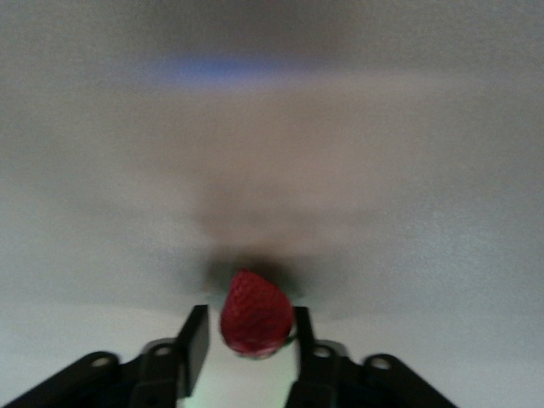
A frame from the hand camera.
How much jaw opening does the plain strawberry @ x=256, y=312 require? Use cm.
3.0
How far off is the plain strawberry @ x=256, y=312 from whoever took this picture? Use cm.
12.8
